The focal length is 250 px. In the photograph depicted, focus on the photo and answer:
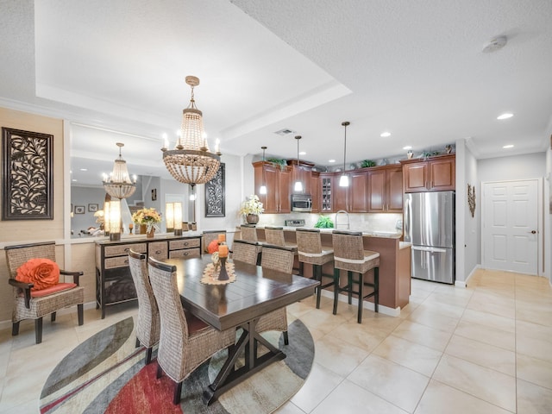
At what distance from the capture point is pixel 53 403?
1739mm

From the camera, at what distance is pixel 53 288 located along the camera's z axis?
273 centimetres

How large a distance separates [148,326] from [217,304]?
0.90 meters

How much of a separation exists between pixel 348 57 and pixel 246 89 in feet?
4.27

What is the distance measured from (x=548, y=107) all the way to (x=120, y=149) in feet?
19.2

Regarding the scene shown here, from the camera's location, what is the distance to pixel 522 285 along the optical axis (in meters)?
4.48

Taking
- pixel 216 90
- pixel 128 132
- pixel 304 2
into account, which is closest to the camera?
pixel 304 2

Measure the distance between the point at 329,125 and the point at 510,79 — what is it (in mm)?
1968

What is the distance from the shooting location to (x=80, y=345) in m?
2.48

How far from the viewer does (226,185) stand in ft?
16.6

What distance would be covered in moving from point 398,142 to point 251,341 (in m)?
4.35

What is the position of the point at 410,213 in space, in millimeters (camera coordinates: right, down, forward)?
(2713, 131, 4969)

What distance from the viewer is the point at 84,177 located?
343cm

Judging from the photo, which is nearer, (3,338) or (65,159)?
(3,338)

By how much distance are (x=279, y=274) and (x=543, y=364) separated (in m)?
2.48

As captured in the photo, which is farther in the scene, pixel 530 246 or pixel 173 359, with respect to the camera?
pixel 530 246

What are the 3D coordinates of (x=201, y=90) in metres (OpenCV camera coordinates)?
(-0.89, -1.39, 2.94)

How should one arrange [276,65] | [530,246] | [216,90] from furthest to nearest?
[530,246]
[216,90]
[276,65]

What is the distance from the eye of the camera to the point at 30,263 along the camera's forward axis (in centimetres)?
261

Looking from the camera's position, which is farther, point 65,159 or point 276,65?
point 65,159

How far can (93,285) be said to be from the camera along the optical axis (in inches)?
135

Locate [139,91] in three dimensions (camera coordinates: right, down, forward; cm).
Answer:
(-165, -139, 296)

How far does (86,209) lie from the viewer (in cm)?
343
